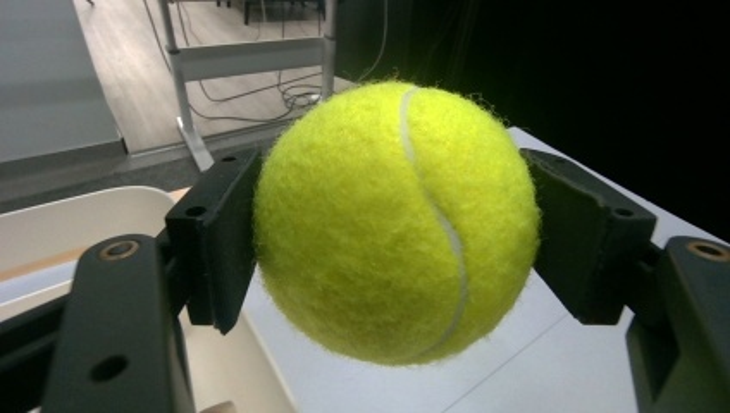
Prompt: How long would a straight line from the surface at [358, 343] to the surface at [388, 178] be in cm?
Response: 3.9 cm

Prompt: Is the surface at [501, 159] nearer to the camera than the surface at [255, 88], or the other way round?
Response: the surface at [501, 159]

Prompt: Depth reading at the surface at [388, 178] in cm?
Response: 7.5 cm

Prompt: How much more depth does the surface at [126, 93] have than the surface at [358, 343] in cm?
Response: 201.6 cm

Prompt: the surface at [329, 95] further than 500 cm from cam
Response: nope

Prompt: What's the camera's distance to the surface at [436, 222] in cm?
Response: 7.5 cm

